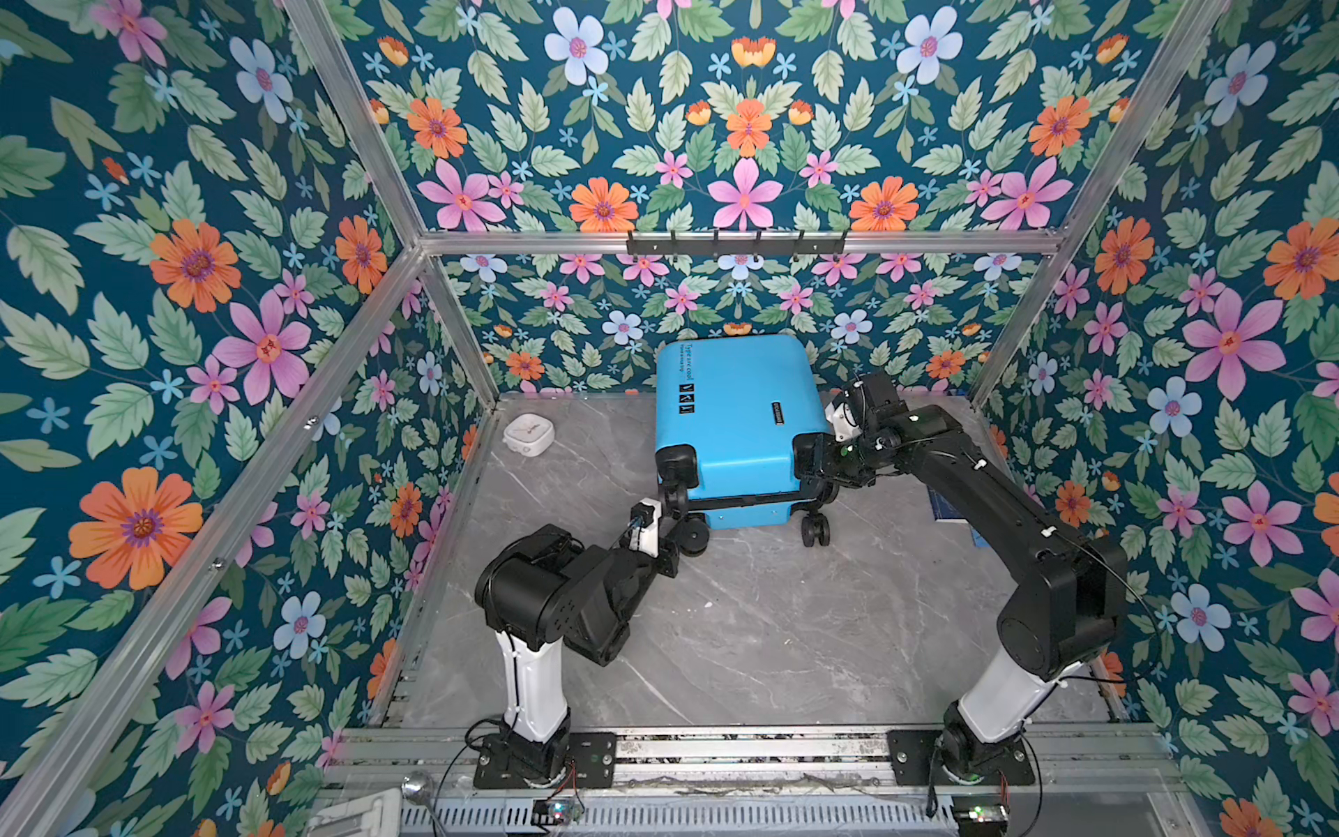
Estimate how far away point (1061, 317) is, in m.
0.988
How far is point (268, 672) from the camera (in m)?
0.655
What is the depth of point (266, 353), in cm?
65.4
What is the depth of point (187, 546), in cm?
54.5
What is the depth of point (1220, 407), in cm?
68.4
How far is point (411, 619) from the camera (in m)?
0.936
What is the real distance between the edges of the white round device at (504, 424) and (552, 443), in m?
0.120
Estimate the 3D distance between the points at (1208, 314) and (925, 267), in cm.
43.6
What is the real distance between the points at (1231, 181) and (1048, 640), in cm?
66.6
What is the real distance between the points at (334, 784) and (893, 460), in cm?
91.4
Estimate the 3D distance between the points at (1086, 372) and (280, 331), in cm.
126.9
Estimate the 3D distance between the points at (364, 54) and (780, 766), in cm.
119.9
